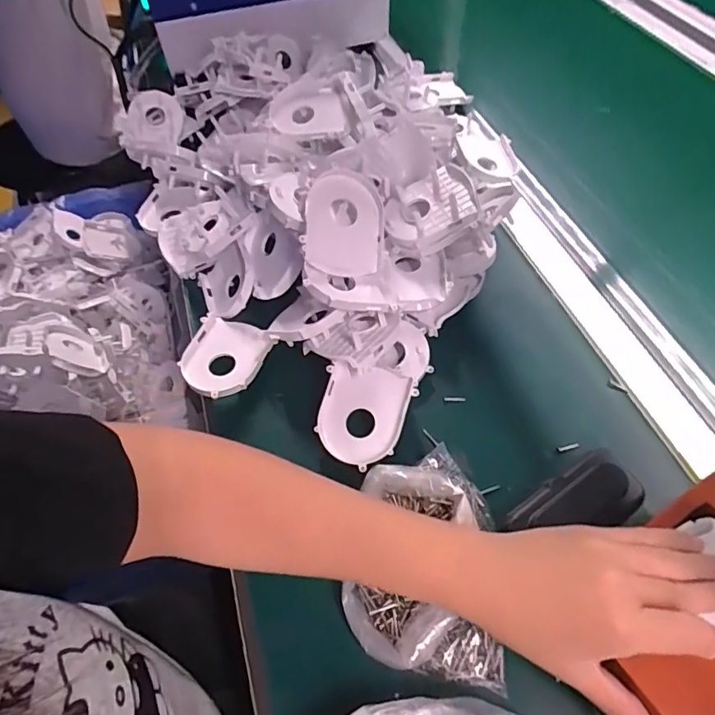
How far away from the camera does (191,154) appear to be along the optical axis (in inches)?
21.47

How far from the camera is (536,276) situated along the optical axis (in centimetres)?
48.8

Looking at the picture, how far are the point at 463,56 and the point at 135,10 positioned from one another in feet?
2.96

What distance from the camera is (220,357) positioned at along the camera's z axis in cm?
43.5

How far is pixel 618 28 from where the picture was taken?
3.497 ft

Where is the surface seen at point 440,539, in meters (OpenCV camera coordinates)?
(0.046, 0.102, 0.277)

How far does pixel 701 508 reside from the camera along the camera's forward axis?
0.30m

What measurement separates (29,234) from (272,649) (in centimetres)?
71.3

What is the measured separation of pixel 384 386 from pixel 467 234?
0.15 meters

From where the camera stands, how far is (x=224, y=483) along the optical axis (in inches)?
11.65

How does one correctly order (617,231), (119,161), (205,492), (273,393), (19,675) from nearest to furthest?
(19,675) → (205,492) → (273,393) → (119,161) → (617,231)

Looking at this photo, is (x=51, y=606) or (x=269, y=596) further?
(x=269, y=596)

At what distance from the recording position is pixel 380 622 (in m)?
0.33

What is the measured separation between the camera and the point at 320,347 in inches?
16.25

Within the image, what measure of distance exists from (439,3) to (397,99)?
87.0cm

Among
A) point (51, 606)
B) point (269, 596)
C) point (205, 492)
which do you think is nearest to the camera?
point (51, 606)

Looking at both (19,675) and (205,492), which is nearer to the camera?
(19,675)

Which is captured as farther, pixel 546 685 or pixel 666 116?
pixel 666 116

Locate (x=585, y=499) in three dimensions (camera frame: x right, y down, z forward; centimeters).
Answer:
(16.4, 10.2, 35.6)

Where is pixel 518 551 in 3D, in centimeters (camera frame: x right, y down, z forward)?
(8.9, 10.7, 27.4)

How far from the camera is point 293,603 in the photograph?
338 mm

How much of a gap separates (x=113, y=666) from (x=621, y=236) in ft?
5.69

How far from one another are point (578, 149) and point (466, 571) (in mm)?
1489
